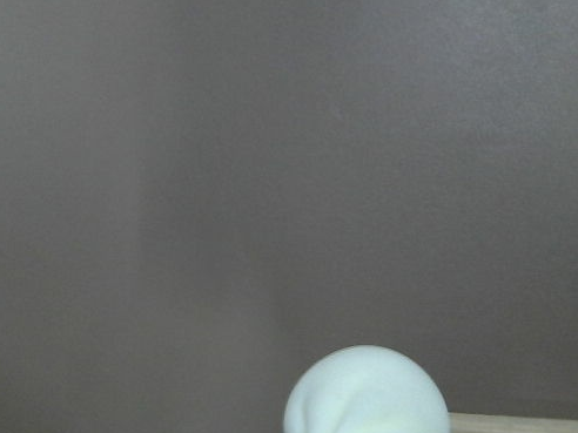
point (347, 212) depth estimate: 25.3 cm
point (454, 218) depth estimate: 24.3 cm
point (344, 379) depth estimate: 16.4 cm
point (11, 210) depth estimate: 28.7 cm
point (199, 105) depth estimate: 27.3 cm
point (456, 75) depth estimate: 25.0 cm
